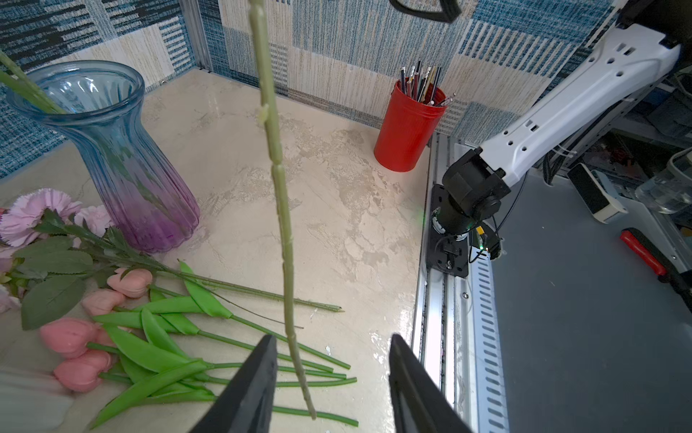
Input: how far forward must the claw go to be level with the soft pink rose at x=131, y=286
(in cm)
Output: 17.0
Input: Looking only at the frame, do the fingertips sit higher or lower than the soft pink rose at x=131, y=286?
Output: lower
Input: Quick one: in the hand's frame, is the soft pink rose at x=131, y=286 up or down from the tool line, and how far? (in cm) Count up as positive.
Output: -13.0
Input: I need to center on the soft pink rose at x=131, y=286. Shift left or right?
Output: left
